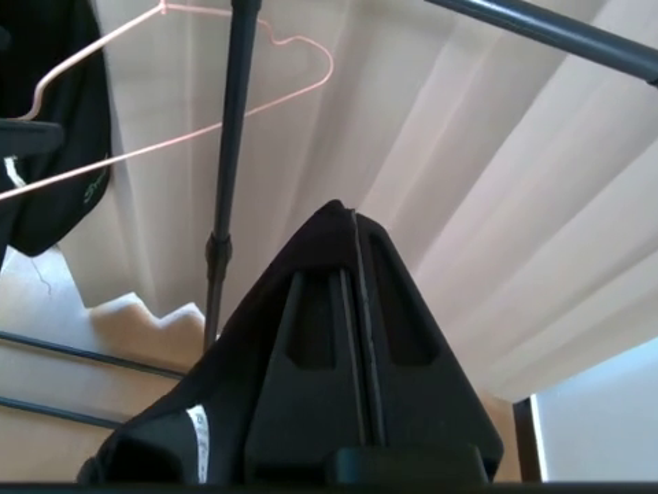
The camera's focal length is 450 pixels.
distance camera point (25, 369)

117.3 cm

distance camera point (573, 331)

109.5 cm

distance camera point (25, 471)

104.7 cm

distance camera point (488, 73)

60.1 cm

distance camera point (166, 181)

89.2 cm

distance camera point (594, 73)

56.6 cm

